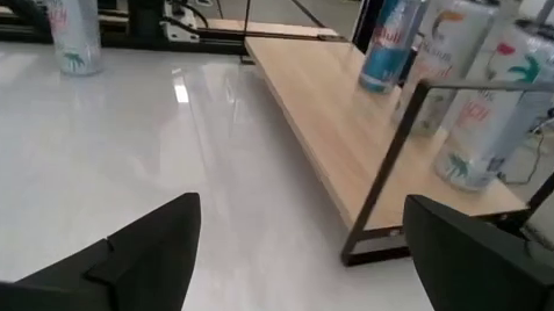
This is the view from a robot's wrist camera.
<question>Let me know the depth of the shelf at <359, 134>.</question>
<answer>about 16.9 inches</answer>
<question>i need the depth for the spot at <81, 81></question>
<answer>about 19.6 inches</answer>
